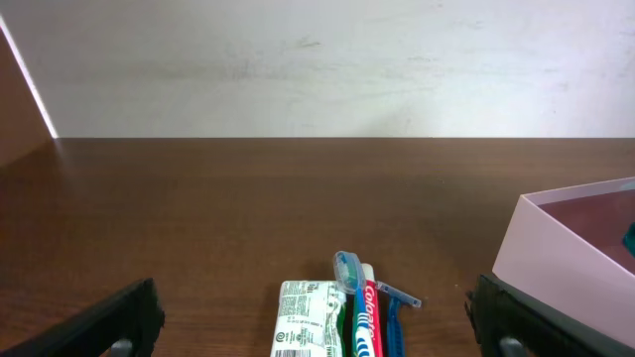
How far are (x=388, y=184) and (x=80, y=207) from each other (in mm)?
431

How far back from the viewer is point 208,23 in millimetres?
539

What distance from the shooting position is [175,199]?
44.9 centimetres

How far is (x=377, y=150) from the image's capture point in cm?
58.1

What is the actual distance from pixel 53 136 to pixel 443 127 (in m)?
0.782

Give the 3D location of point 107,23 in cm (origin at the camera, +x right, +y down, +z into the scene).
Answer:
(-36.0, -26.7, 54.4)

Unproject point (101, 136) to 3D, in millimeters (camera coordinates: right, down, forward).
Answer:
(-442, -88, 651)

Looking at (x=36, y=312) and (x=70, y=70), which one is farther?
(x=70, y=70)

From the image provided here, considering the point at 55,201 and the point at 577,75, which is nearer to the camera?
the point at 55,201

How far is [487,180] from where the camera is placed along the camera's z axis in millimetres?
483

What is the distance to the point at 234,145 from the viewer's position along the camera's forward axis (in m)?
0.605

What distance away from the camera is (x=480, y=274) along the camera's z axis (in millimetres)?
325

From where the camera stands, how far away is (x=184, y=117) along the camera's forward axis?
2.049 feet

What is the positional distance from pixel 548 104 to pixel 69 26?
0.860 meters

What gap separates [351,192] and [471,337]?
23.8 centimetres

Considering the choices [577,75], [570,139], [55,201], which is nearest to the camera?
[55,201]

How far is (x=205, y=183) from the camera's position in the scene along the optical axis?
19.13 inches

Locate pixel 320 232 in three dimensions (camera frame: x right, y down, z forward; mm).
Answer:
(3, 63, 385)

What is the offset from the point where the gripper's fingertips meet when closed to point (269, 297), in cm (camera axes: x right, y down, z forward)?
(-4.5, 7.7, 20.7)

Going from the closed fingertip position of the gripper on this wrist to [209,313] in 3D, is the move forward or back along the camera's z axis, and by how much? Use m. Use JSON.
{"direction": "forward", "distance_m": 0.192}

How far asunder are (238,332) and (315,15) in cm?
47.9

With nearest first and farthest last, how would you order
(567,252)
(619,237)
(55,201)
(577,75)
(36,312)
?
(567,252), (36,312), (619,237), (55,201), (577,75)

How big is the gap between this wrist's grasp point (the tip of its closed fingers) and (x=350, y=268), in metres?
0.191

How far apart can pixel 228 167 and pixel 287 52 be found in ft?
0.732

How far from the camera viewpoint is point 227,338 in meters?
0.266

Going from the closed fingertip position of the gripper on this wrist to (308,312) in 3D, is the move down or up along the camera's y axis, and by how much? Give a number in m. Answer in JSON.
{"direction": "down", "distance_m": 0.071}
